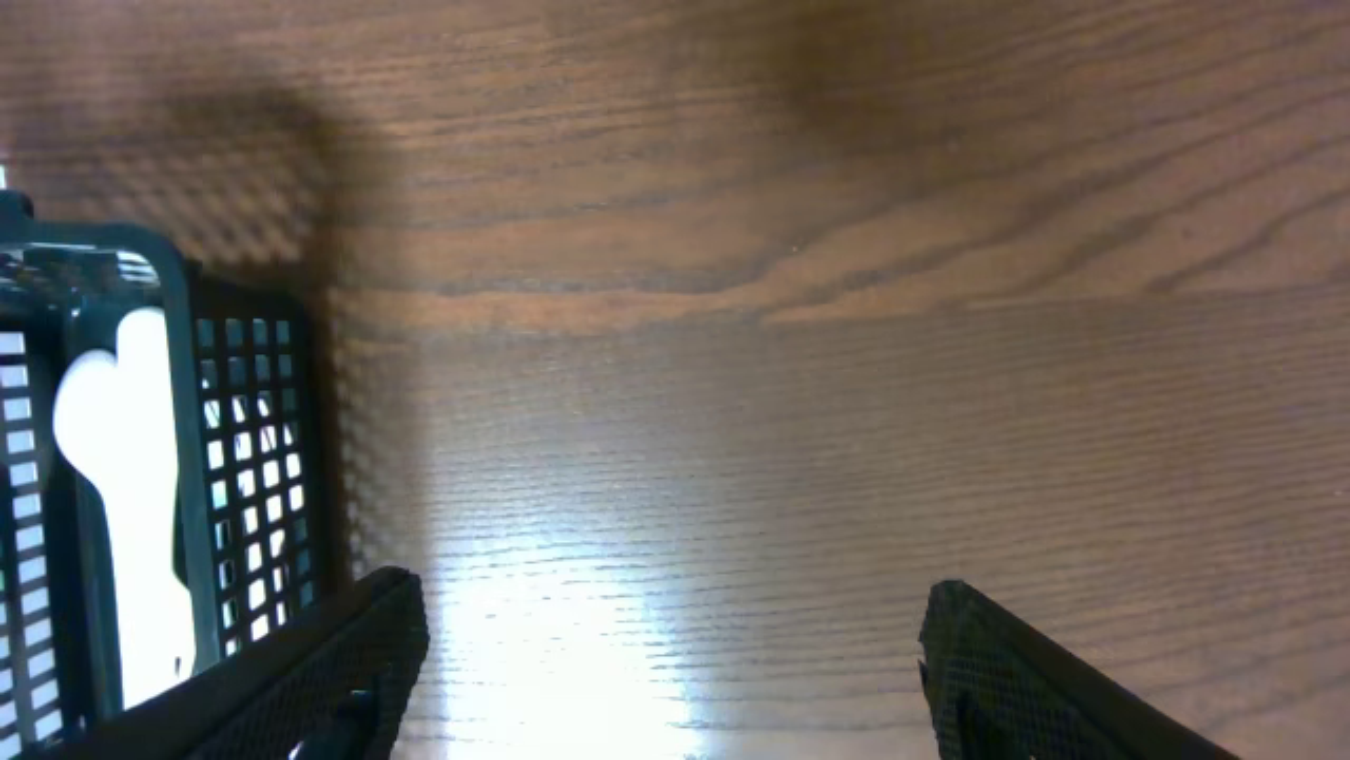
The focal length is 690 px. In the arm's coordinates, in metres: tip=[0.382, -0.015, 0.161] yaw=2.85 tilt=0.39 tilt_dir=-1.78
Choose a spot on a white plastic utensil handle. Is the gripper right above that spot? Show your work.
White plastic utensil handle: pixel (114, 393)
Spot straight below the gripper: (686, 451)
Gap right in the image ≈ -0.221 m
Gap up in the image ≈ 0.022 m
Image right, in the arm's axes = (cos(yaw), sin(yaw)) = (cos(2.85), sin(2.85)) = (-0.958, 0.287)
Image up, in the arm's axes = (-sin(yaw), cos(yaw)) = (-0.287, -0.958)
Move = gap right · image right + gap up · image up = -0.221 · (-0.958, 0.287) + 0.022 · (-0.287, -0.958) = (0.205, -0.085) m
Target = tip + move = (0.382, -0.015) + (0.205, -0.085) = (0.587, -0.100) m
Distance to move = √(0.205² + (-0.085)²) = 0.222 m
Lined up (within 0.02 m)? 0.222 ≥ 0.02, so no
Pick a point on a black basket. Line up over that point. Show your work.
Black basket: pixel (49, 577)
Spot straight below the gripper: (686, 451)
Gap right in the image ≈ -0.245 m
Gap up in the image ≈ -0.049 m
Image right, in the arm's axes = (cos(yaw), sin(yaw)) = (cos(2.85), sin(2.85)) = (-0.958, 0.287)
Image up, in the arm's axes = (-sin(yaw), cos(yaw)) = (-0.287, -0.958)
Move = gap right · image right + gap up · image up = -0.245 · (-0.958, 0.287) + (-0.049) · (-0.287, -0.958) = (0.249, -0.023) m
Target = tip + move = (0.382, -0.015) + (0.249, -0.023) = (0.631, -0.038) m
Distance to move = √(0.249² + (-0.023)²) = 0.250 m
Already lined up (within 0.02 m)? 0.250 ≥ 0.02, so no
